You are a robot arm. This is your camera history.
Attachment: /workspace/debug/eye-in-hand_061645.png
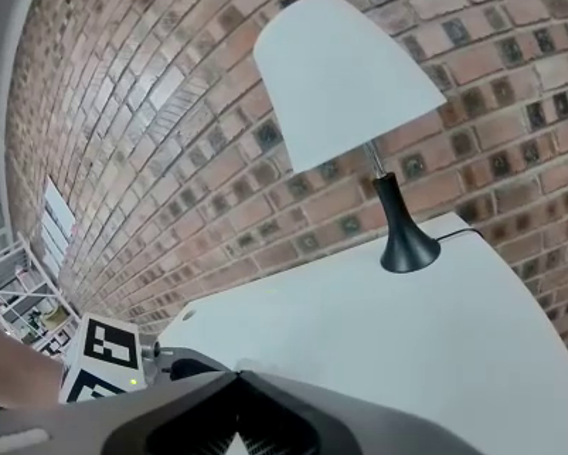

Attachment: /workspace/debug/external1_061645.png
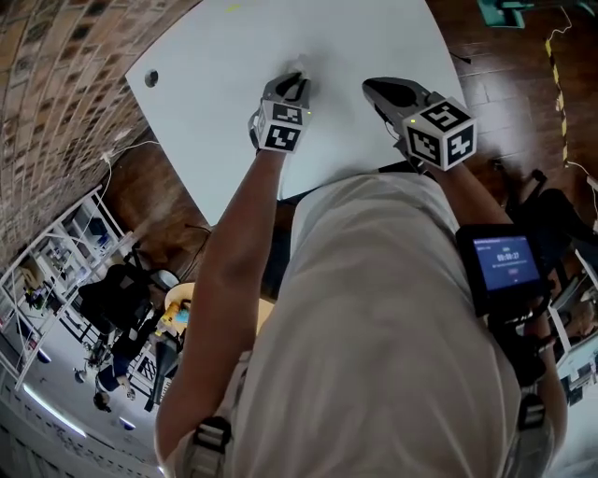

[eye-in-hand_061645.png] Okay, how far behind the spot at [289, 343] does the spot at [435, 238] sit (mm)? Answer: 58
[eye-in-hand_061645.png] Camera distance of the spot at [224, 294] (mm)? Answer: 601
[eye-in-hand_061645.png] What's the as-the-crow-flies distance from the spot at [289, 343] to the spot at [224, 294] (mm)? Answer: 370
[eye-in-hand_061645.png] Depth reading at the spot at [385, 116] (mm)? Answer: 191
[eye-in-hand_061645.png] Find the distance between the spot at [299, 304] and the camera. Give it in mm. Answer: 371
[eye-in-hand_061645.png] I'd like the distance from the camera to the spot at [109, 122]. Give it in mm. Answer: 502
